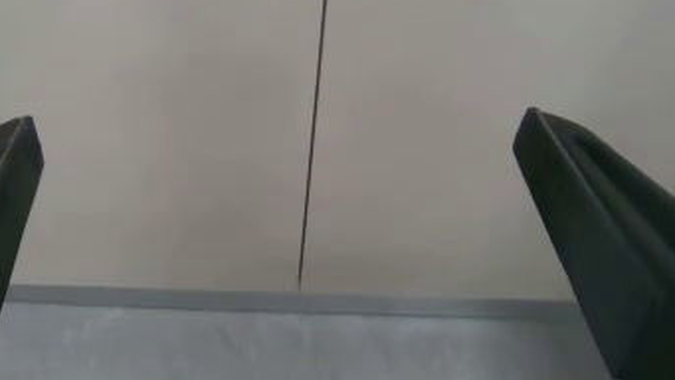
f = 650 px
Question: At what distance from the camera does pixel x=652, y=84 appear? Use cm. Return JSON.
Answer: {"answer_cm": 59.9}

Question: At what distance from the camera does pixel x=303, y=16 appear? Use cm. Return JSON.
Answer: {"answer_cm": 52.6}

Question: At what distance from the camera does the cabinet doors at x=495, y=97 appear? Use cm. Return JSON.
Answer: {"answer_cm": 59.8}

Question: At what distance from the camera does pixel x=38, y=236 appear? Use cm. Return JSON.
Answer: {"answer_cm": 68.3}

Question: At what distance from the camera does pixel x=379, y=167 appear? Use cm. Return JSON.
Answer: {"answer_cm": 64.8}

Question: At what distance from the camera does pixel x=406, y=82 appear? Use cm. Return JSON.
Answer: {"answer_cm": 58.0}

